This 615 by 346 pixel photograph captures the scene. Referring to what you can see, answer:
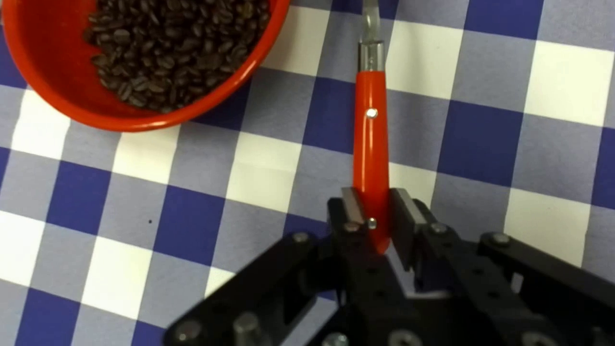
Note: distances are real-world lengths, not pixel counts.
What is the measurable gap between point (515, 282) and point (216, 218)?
17.3 cm

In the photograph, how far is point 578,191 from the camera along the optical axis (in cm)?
19.0

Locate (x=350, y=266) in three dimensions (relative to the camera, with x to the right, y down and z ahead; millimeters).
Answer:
(12, 27, 101)

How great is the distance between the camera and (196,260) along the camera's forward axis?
0.220m

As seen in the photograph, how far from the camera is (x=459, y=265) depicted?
0.101 m

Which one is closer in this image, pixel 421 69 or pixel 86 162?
pixel 421 69

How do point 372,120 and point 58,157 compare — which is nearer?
point 372,120

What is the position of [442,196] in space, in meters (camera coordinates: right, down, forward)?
(0.077, 0.013, 0.201)

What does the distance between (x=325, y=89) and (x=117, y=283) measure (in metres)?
0.181

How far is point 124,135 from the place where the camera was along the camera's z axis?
0.767ft

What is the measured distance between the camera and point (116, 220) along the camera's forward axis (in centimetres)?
23.0

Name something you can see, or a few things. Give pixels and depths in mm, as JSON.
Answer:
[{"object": "bowl", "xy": [144, 124], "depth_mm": 172}]

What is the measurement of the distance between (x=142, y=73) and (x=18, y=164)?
0.119 m

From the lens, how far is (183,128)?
8.97 inches

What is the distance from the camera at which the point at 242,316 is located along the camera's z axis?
0.279ft

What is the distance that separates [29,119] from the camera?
9.70 inches

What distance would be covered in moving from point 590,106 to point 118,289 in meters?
0.299

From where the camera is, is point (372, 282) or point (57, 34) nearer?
point (372, 282)
